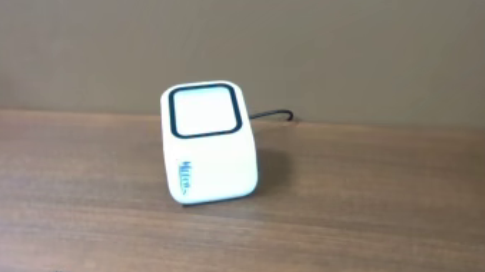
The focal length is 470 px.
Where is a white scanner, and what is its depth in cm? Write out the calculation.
Position in the image: (209, 146)
Edges: (164, 147), (252, 136)
Apparent size = √((252 - 164)² + (147 - 136)²) = 89 px
True size ≈ 8.8 cm
Depth = focal length · true size / apparent size = 470 · 8.8 / 89 = 46.5 cm
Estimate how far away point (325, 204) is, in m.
0.47
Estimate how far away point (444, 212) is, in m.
0.46
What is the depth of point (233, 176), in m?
0.47
